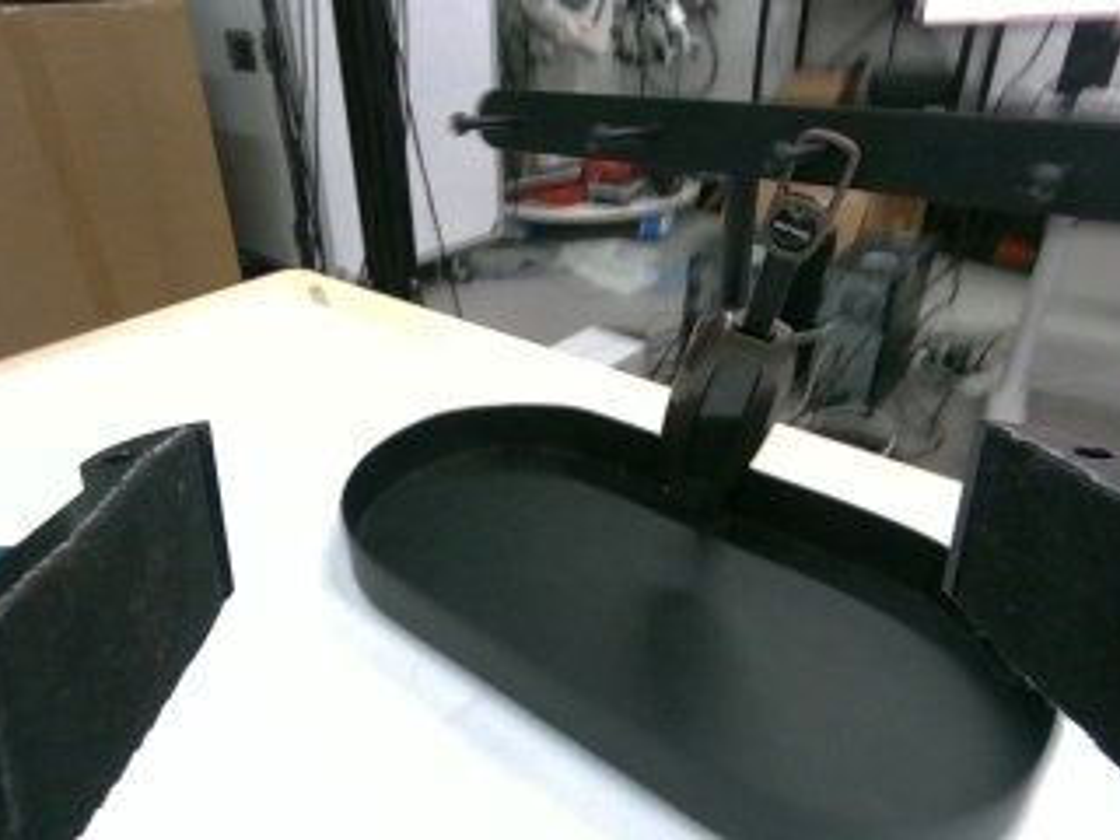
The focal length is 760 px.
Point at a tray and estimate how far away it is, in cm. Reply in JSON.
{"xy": [736, 642], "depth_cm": 30.4}
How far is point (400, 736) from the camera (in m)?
0.273
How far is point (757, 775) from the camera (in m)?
0.251
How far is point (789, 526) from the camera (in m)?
0.350
